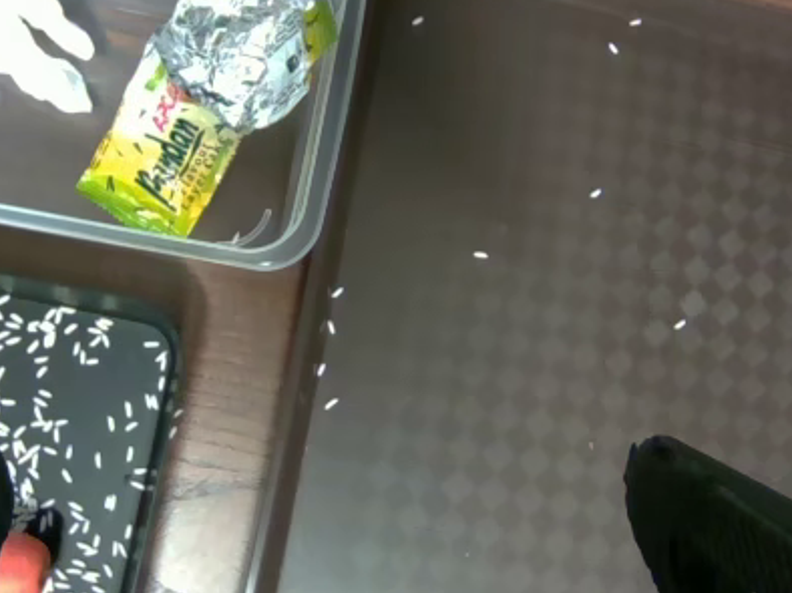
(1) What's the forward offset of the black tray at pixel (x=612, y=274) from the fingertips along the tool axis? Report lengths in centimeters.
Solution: 21.2 centimeters
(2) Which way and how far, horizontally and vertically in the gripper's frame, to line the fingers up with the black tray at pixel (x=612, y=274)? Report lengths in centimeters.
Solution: right 14.4 centimeters; down 8.3 centimeters
